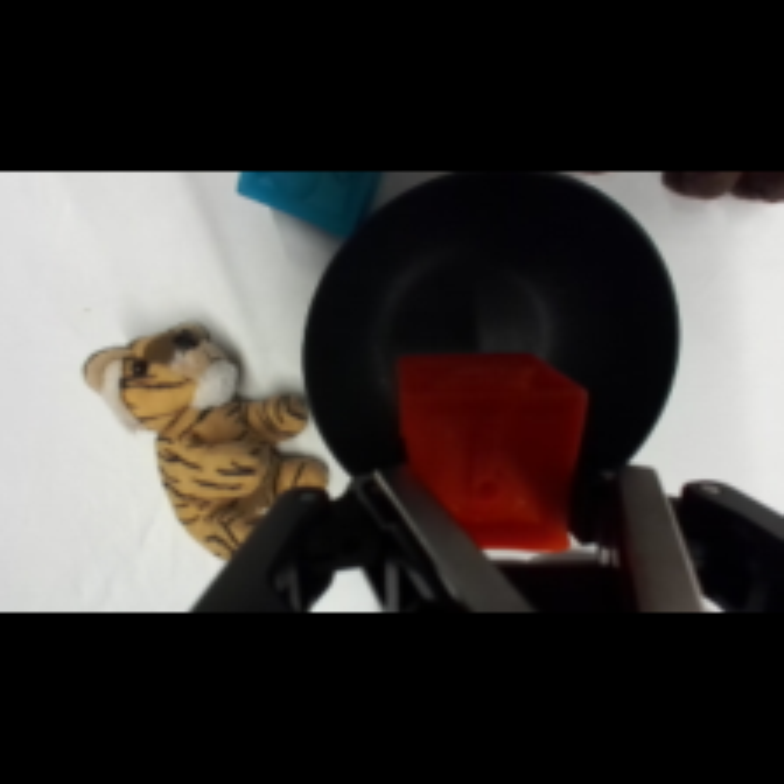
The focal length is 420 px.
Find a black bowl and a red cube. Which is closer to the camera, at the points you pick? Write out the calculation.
Black bowl: pixel (491, 281), depth ≈ 24.5 cm
Red cube: pixel (491, 442), depth ≈ 12.8 cm
Comparison: 12.8 < 24.5
Answer: red cube
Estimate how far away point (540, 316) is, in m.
0.249
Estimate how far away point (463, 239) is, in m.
0.232
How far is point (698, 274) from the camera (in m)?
0.241
